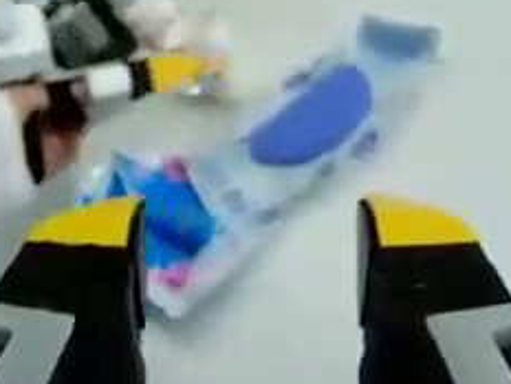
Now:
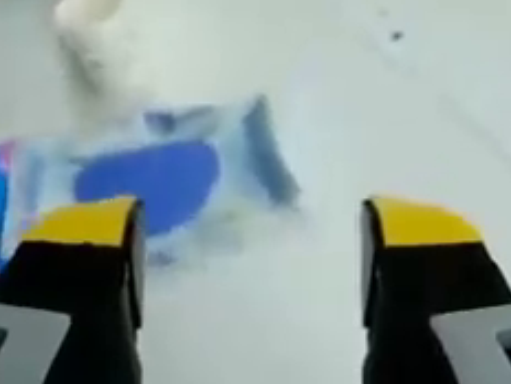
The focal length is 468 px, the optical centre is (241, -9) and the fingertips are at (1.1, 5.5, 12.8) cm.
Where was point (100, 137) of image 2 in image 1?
[252, 116]
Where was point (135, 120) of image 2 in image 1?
[275, 92]
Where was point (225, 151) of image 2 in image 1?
[362, 63]
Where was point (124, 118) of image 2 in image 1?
[263, 97]
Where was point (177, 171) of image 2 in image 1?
[335, 92]
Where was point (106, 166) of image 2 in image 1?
[269, 129]
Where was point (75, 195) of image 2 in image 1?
[259, 158]
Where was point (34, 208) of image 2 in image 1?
[227, 186]
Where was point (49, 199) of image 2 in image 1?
[235, 177]
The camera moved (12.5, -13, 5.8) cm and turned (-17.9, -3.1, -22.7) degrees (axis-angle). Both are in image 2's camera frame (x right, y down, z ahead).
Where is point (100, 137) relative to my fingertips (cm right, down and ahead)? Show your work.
Match in image 1: (252, 116)
Lens distortion: noticeable, but triangulation still works here
Corrected for the turn = (252, 116) rotated by (17.9, 3.1, 22.7) degrees = (257, -30)
Disparity in y = -30 - 137 = -167 px
Pixels from centre = -30 - (-9) = -21 px
Depth = (focal length * move down - pixels from centre * move ahead) / disparity = (468 * (-13) - (-21) * 5.8) / (-167) = (-6084 - (-121.8)) / (-167) = -5962.2 / (-167) = 35.7 cm
Right of the camera ~ -11.6 cm
Down from the camera ~ 11.9 cm
Offset = (right, down, depth) - fingertips = (-11.6, 11.9, 35.7) - (1.1, 5.5, 12.8) = (-12.7, 6.4, 22.9) cm
Between the fingers? no
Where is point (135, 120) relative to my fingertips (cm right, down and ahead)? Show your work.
Match in image 1: (275, 92)
Lens distortion: small
Corrected for the turn = (275, 92) rotated by (17.9, 3.1, 22.7) degrees = (287, -42)
Disparity in y = -42 - 120 = -162 px
Pixels from centre = -42 - (-9) = -33 px
Depth = (focal length * move down - pixels from centre * move ahead) / disparity = (468 * (-13) - (-33) * 5.8) / (-162) = (-6084 - (-191.4)) / (-162) = -5892.6 / (-162) = 36.4 cm
Right of the camera ~ -8.6 cm
Down from the camera ~ 10.5 cm
Offset = (right, down, depth) - fingertips = (-8.6, 10.5, 36.4) - (1.1, 5.5, 12.8) = (-9.7, 5.0, 23.6) cm
Between the fingers? no
